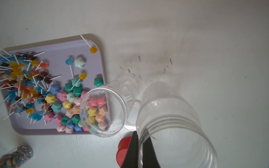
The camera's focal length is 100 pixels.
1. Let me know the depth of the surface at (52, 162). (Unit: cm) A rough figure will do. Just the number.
32
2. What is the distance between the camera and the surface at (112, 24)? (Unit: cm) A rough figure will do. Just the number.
22
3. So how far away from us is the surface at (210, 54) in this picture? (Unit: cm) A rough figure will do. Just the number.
20
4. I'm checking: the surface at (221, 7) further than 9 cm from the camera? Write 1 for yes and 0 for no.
1
